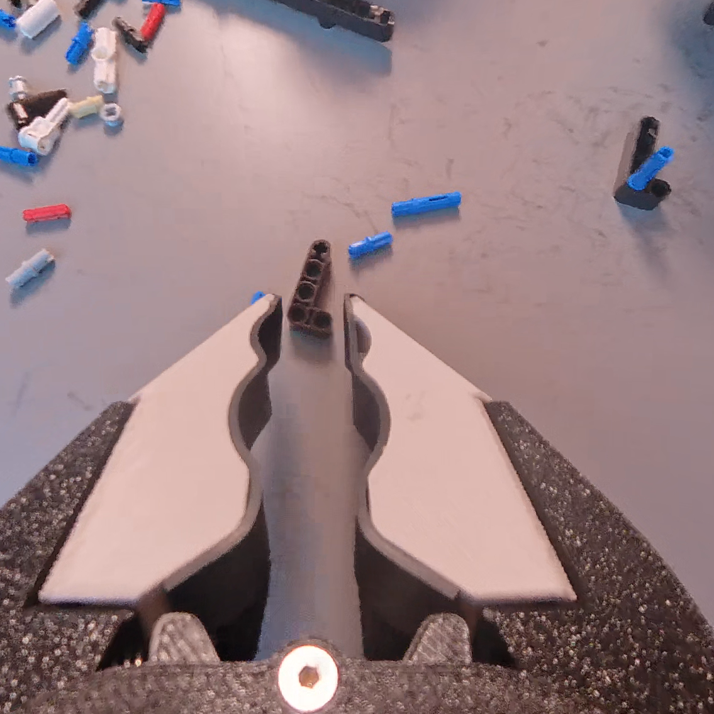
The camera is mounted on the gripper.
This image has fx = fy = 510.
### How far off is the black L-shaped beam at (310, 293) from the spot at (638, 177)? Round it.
The segment joining the spot at (638, 177) and the black L-shaped beam at (310, 293) has a length of 0.11 m.

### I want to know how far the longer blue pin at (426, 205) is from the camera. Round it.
The range from the camera to the longer blue pin at (426, 205) is 0.18 m.

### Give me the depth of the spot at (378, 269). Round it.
The spot at (378, 269) appears at a camera distance of 0.18 m.

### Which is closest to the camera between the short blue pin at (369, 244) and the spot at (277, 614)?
Of the short blue pin at (369, 244) and the spot at (277, 614), the shallower in depth is the spot at (277, 614).

